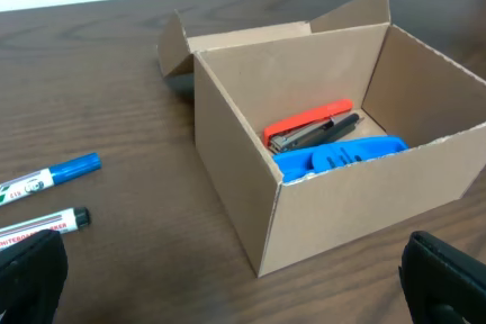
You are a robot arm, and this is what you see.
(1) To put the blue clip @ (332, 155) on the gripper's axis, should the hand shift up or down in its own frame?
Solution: down
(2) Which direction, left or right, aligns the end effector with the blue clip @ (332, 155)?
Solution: right
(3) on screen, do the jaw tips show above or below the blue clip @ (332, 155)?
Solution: below
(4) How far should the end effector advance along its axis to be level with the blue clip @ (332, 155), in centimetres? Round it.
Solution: 18
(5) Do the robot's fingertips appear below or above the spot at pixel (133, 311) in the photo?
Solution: above
